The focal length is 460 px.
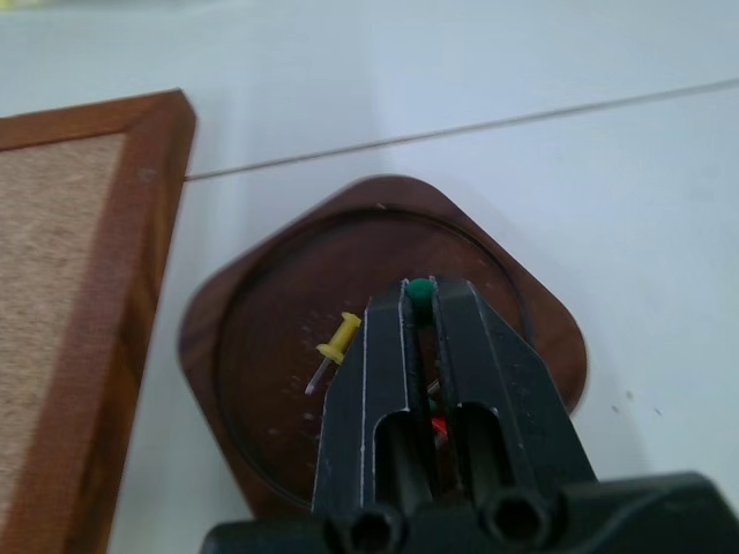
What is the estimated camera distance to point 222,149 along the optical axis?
6.83 inches

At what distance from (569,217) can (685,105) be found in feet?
0.263

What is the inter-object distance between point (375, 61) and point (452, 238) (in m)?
0.101

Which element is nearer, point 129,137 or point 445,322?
point 445,322

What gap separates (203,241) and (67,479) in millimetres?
77

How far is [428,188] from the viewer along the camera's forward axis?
156 mm

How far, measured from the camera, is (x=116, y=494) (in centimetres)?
11.9

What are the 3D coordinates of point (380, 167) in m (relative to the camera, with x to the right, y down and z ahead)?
(0.006, -0.040, 0.167)

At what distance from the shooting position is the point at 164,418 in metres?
0.125

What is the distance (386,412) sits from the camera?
63 millimetres

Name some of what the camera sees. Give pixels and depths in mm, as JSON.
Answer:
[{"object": "green pushpin", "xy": [418, 292], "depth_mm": 97}, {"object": "yellow pushpin", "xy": [337, 339], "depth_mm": 128}, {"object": "dark reddish-brown tray", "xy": [278, 382], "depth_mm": 124}]

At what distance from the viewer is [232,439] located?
11.7 centimetres

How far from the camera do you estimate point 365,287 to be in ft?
0.451

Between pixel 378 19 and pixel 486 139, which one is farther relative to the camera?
pixel 378 19

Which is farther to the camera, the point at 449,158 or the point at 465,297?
the point at 449,158

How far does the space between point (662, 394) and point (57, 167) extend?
0.683 feet

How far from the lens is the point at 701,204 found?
0.156 metres

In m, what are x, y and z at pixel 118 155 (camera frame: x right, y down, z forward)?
(-0.088, -0.044, 0.161)
